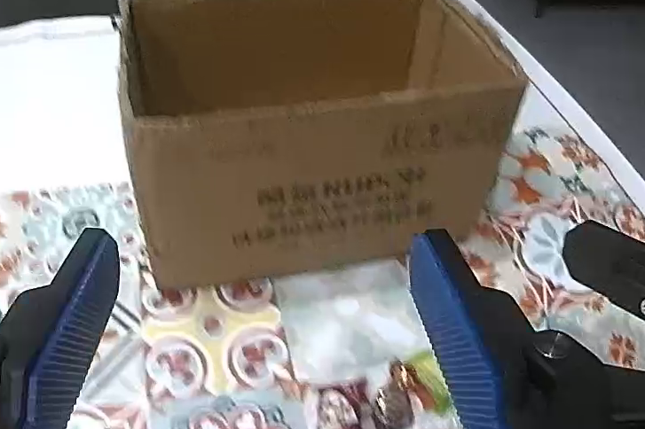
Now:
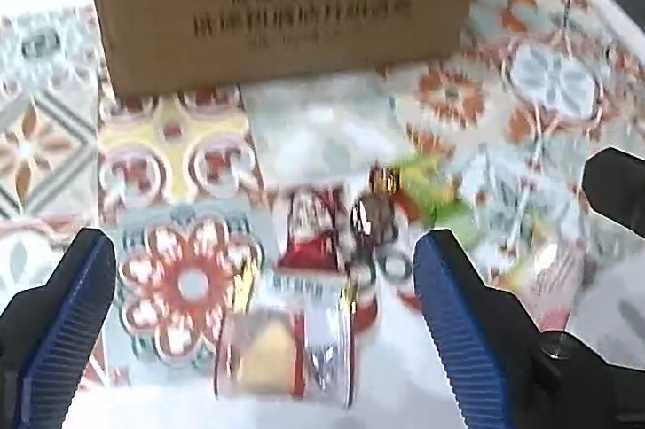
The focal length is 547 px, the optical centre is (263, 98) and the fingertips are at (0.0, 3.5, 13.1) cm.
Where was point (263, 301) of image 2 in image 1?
out of view
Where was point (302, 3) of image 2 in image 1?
[331, 216]
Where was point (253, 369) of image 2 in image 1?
out of view
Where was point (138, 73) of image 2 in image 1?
[181, 276]
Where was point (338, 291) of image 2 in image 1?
out of view
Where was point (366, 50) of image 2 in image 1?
[390, 243]
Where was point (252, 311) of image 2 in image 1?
out of view
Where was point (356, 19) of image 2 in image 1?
[381, 224]
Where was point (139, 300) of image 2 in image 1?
out of view
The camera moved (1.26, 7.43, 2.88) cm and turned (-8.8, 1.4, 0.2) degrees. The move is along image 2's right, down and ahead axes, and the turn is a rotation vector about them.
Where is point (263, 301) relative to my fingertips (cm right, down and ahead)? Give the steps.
Same point in image 1: out of view, so can't triangulate
Depth by eye ≈ 23.9 cm
Right of the camera ≈ 0.0 cm
Down from the camera ≈ 9.3 cm
From the fingertips = (right, down, depth) - fingertips = (0.0, 9.3, 23.9) - (0.0, 3.5, 13.1) = (0.0, 5.8, 10.8) cm
Would closing now pinch that exact spot? no
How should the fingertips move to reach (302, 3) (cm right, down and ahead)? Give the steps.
Same point in image 1: (331, 216)
Lens distortion: small
Corrected for the turn = (331, 216) rotated by (8.8, -1.4, -0.2) degrees = (316, 130)
Disparity in y = 130 - 3 = 127 px
Pixels from centre = 130 - 98 = 32 px
Depth = (focal length · move down - pixels from centre · move ahead) / disparity = (547 · 7.43 - 32 · 2.88) / 127 = (4064.21 - 92.16) / 127 = 3972.05 / 127 = 31.3 cm
Right of the camera = (x - centre x) · depth / focal length = (302 - 263) · 31.3 / 547 = 2.2 cm
Down from the camera = (y - centre y) · depth / focal length = (3 - 98) · 31.3 / 547 = -5.4 cm
From the fingertips = (right, down, depth) - fingertips = (2.2, -5.4, 31.3) - (0.0, 3.5, 13.1) = (2.2, -8.9, 18.2) cm
Would closing now pinch that exact spot? no
